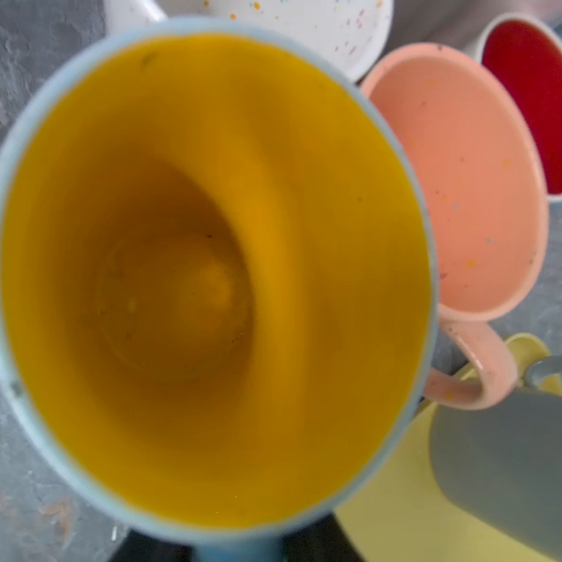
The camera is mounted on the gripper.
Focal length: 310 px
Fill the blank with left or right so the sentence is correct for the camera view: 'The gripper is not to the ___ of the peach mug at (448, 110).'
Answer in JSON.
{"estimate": "right"}
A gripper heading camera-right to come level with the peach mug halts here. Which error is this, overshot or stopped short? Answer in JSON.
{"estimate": "stopped short"}
